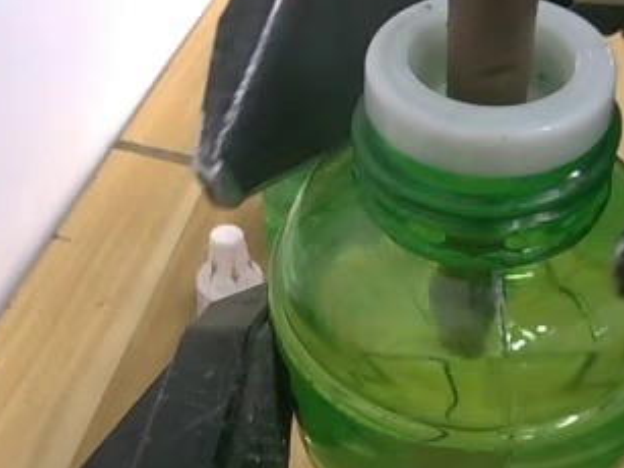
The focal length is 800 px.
- From where the camera sits, does the surface at <92, 261> lie nearer than the surface at <620, 285>?
a. Yes
b. No
- b.
- I'd like the distance from the camera to the green liquid bottle located at <476, 407>.
a. 3.5 centimetres
b. 7.0 centimetres
c. 0.9 centimetres
d. 1.8 centimetres
- b.
- need distance the green liquid bottle located at <476, 407> to the surface at <494, 416>
- 0.2 centimetres.
- the depth at the surface at <541, 371>?
a. 4.0 centimetres
b. 6.9 centimetres
- b.
- Estimate the true distance between the surface at <452, 285> and the surface at <620, 285>.
- 1.4 centimetres.
- Find out if the surface at <452, 285> is farther than 10 centimetres from the camera
a. Yes
b. No
- b.
- Can you estimate how far the surface at <281, 119> is from the surface at <92, 261>?
a. 20.6 centimetres
b. 42.4 centimetres
c. 14.3 centimetres
d. 29.5 centimetres
- d.
- depth of the surface at <281, 119>
a. 4.5 centimetres
b. 7.7 centimetres
c. 1.5 centimetres
d. 2.6 centimetres
- b.
